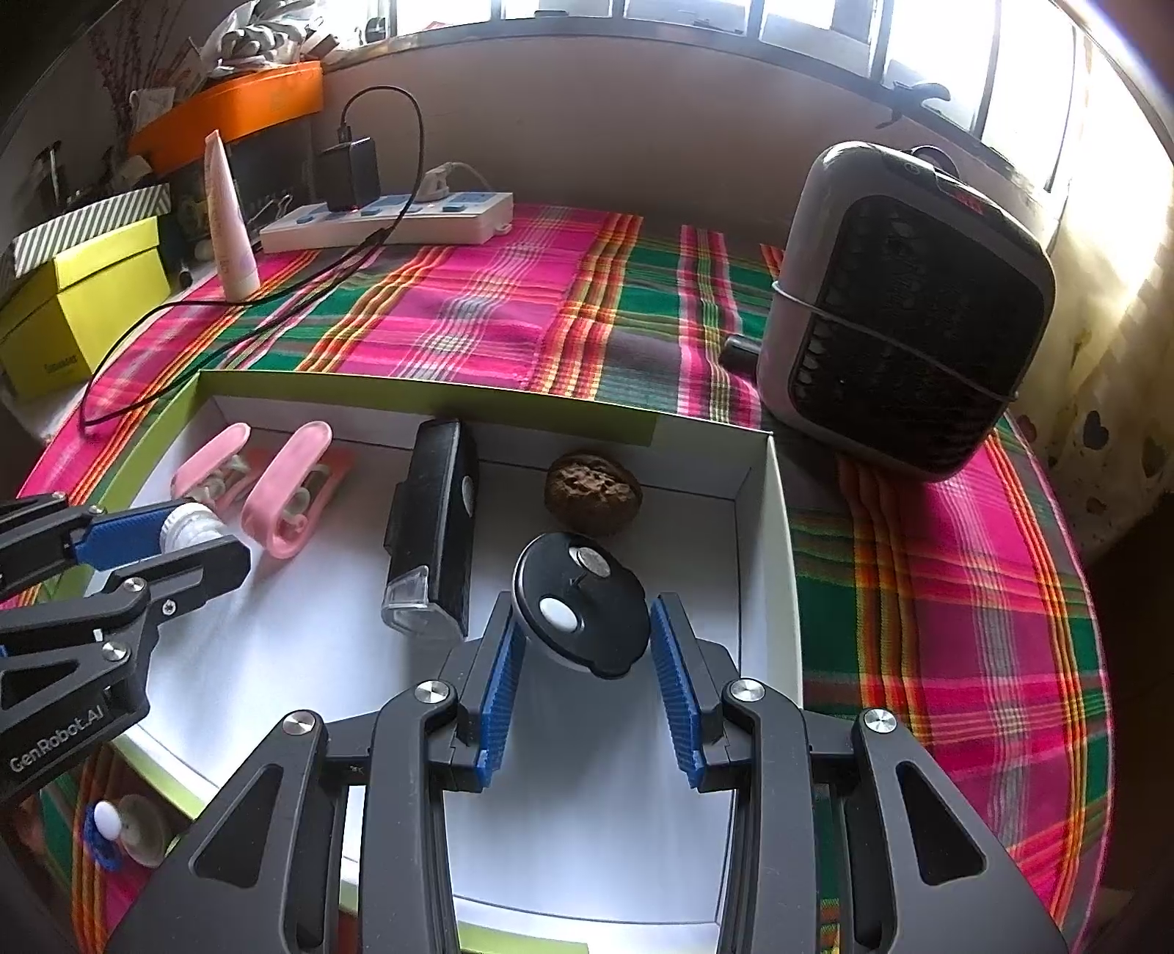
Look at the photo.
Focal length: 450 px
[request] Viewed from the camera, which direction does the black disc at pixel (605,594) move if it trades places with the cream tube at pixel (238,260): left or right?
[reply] Left.
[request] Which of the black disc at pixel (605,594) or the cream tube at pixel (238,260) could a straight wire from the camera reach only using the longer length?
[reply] The cream tube.
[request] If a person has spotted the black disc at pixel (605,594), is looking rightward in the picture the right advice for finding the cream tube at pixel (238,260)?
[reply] No.
